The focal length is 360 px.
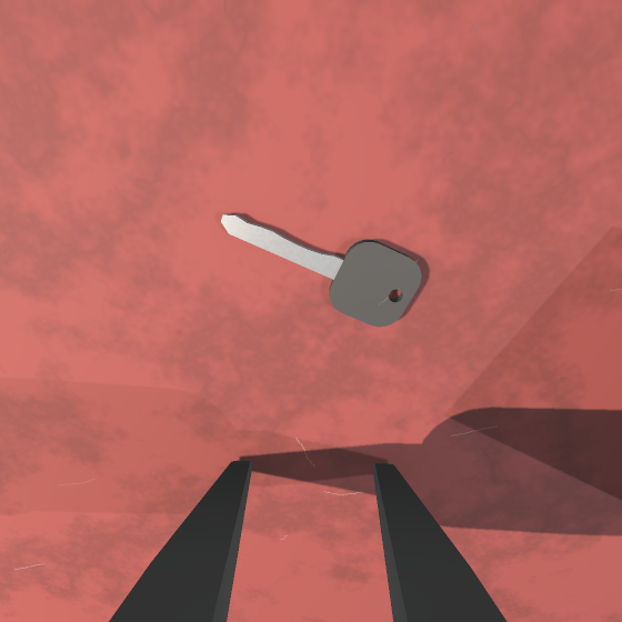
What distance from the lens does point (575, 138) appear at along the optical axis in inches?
3.41

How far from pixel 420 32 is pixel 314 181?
0.038 metres

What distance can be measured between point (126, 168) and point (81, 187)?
0.013 meters

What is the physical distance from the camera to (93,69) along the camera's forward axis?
83 millimetres

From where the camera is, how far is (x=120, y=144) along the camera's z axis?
0.089m

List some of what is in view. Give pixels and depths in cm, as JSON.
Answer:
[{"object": "key", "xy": [349, 273], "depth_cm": 9.9}]

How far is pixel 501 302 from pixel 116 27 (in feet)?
0.388

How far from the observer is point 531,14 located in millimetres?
77

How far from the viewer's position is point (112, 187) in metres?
0.094

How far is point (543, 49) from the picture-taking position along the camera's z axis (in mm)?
80

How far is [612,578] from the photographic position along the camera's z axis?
15.7 cm

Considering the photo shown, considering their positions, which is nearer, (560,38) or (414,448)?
(560,38)

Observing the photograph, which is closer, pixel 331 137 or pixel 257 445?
pixel 331 137

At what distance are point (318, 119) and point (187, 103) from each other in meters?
0.031

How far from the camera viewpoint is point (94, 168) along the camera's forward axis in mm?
92

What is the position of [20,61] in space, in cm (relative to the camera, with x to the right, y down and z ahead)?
(-6.7, -5.7, 8.3)

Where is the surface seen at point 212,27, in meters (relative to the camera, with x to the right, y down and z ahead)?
(-0.022, -0.062, 0.079)
